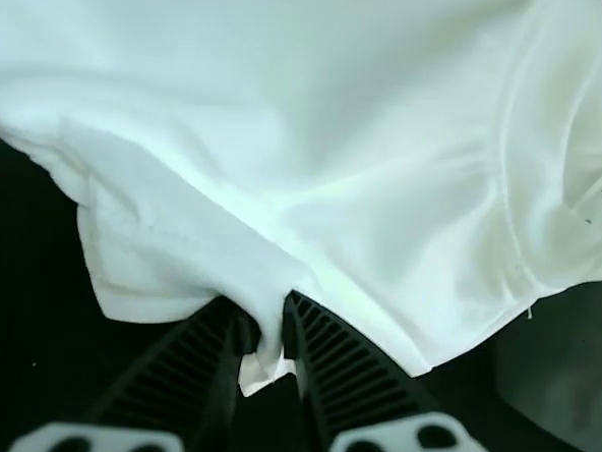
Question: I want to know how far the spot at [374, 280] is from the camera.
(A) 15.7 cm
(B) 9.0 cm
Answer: (A)

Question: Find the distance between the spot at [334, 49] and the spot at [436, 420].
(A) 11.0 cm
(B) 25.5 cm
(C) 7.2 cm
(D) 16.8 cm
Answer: (A)

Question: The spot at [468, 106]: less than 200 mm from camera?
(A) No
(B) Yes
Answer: (B)

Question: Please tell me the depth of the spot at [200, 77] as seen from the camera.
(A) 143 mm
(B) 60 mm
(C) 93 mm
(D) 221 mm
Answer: (A)

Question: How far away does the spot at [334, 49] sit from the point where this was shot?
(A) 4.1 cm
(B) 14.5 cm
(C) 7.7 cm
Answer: (B)

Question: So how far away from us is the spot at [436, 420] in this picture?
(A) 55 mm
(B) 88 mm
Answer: (B)

